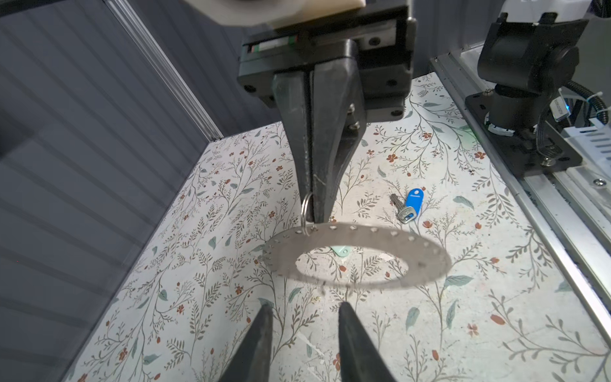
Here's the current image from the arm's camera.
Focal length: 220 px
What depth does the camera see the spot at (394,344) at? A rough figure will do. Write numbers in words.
Two hundred forty-one millimetres
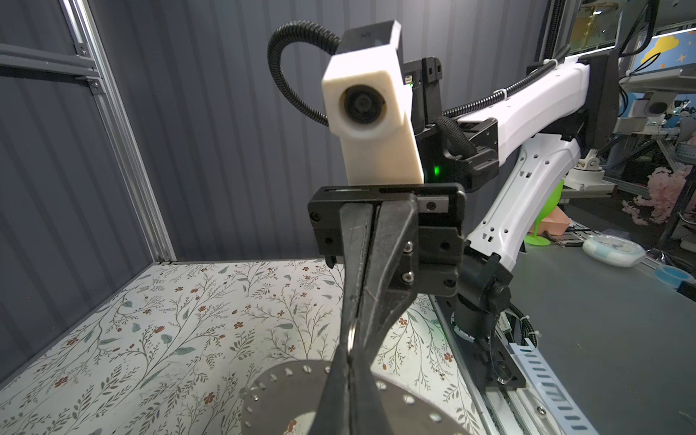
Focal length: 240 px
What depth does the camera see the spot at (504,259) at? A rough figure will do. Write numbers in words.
Three hundred forty-eight millimetres
